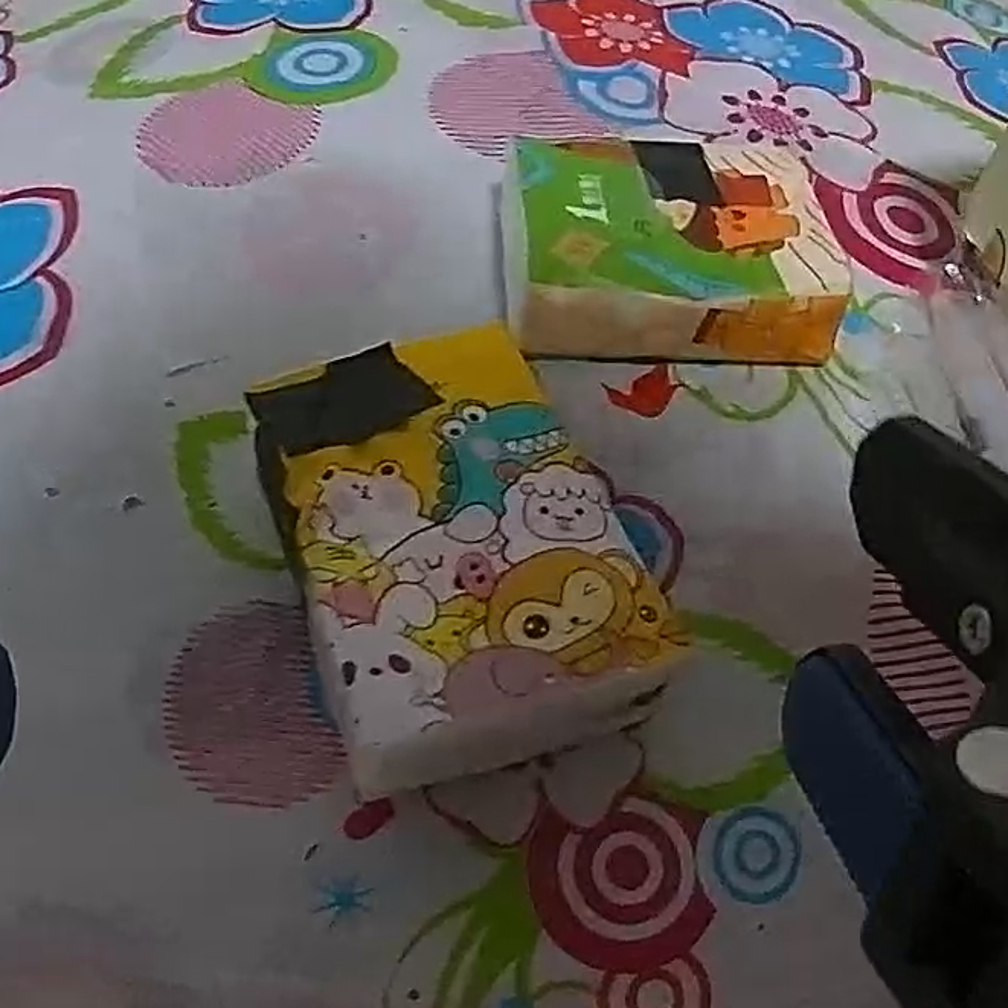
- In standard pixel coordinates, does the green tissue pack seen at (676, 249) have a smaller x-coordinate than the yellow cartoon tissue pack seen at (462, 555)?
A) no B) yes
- A) no
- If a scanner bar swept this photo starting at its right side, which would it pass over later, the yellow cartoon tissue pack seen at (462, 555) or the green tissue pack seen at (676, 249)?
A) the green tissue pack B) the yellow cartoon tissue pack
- B) the yellow cartoon tissue pack
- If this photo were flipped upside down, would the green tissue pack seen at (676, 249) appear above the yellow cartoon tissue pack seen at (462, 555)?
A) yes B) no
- B) no
